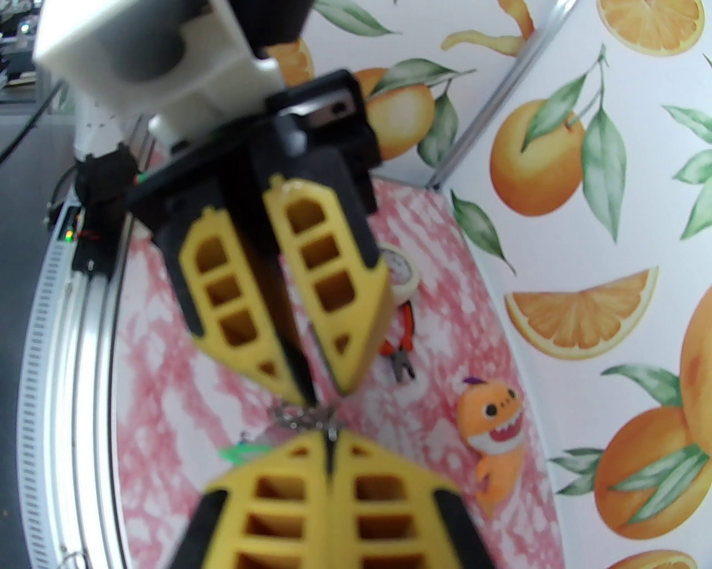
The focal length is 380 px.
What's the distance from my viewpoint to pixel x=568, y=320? About 0.596 meters.
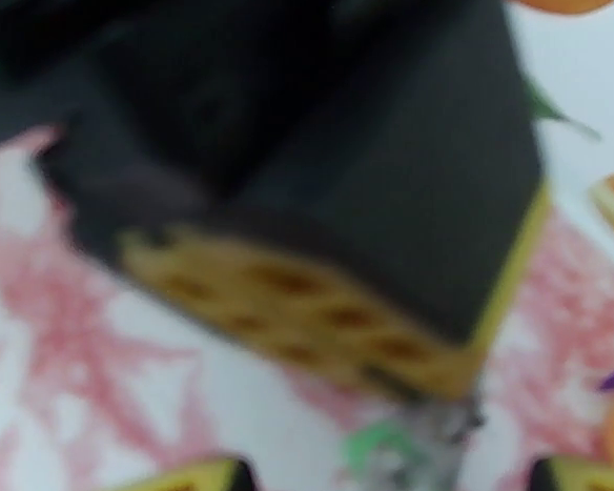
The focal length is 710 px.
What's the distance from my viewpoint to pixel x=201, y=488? About 0.092 meters.
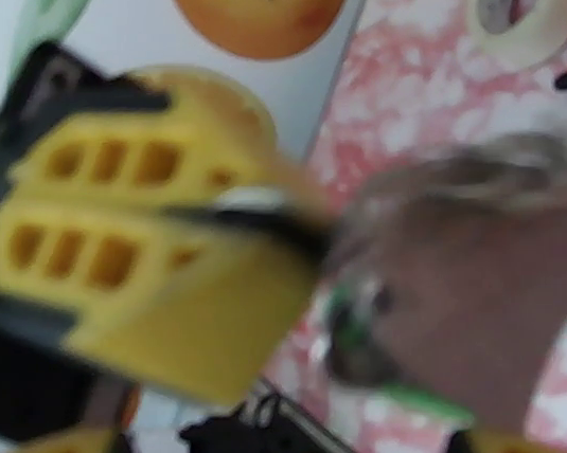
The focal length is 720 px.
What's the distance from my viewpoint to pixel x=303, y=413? About 0.680 meters.
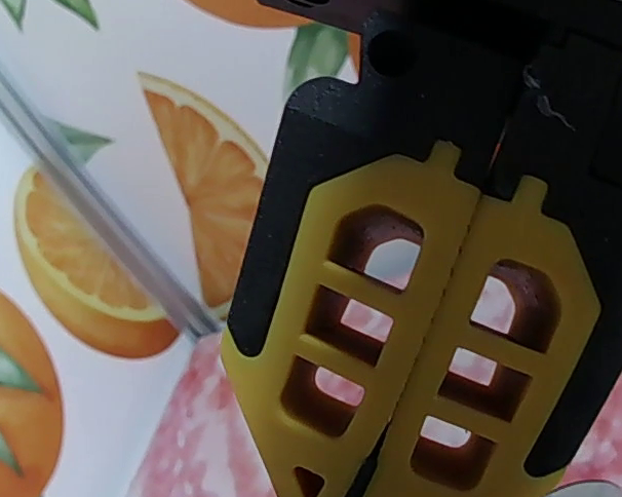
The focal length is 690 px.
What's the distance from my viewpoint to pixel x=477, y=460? About 0.093 meters.
